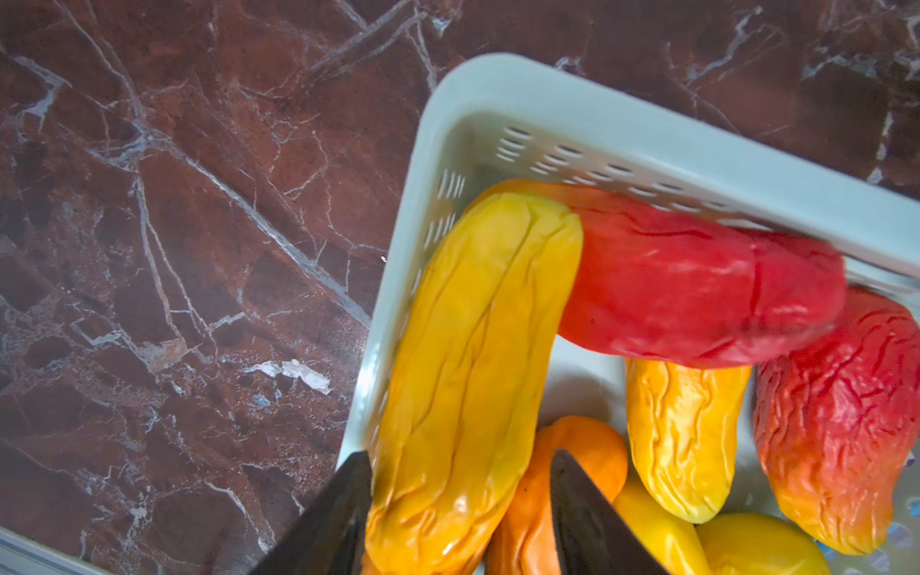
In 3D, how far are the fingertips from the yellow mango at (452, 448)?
Approximately 1.3 centimeters.
